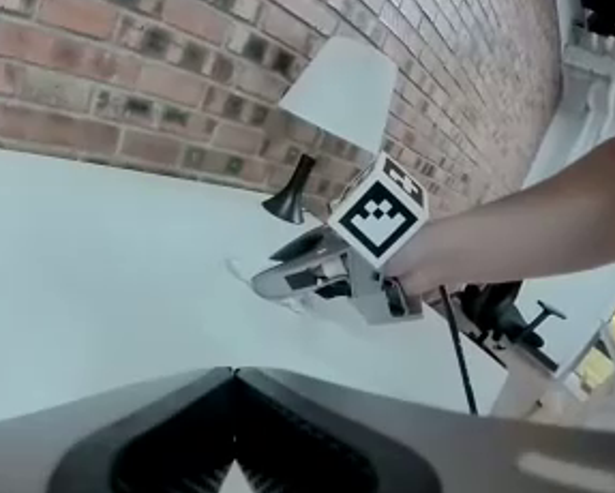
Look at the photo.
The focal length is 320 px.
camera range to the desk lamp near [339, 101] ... 0.530 m
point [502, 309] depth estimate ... 1.930 m
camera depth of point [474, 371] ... 0.476 m
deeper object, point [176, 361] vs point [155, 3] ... point [155, 3]
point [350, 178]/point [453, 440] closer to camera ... point [453, 440]
